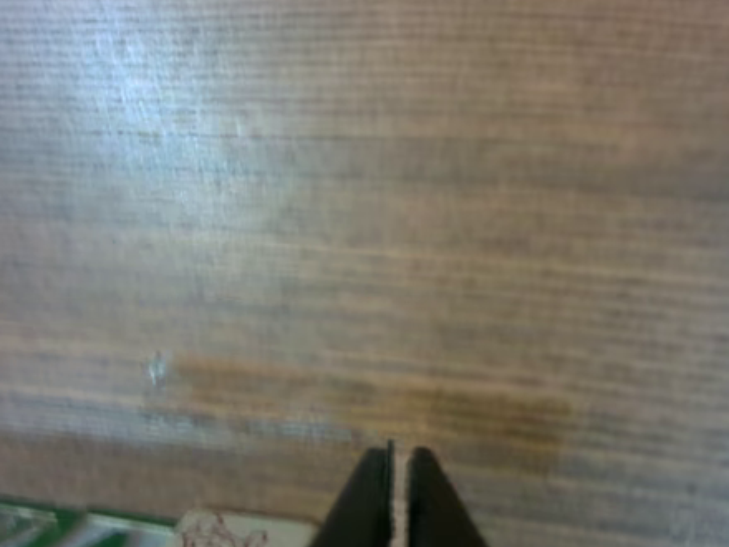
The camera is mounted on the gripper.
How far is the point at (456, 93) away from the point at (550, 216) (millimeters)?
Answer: They're about 29 mm apart.
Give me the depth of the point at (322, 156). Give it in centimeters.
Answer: The depth is 10.7 cm.
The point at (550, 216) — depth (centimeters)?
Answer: Close to 10.0 cm.
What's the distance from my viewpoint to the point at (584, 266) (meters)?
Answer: The camera is 0.100 m from the point at (584, 266).
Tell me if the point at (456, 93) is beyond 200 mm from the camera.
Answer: No
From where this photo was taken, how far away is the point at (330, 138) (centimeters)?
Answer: About 10.7 cm from the camera.
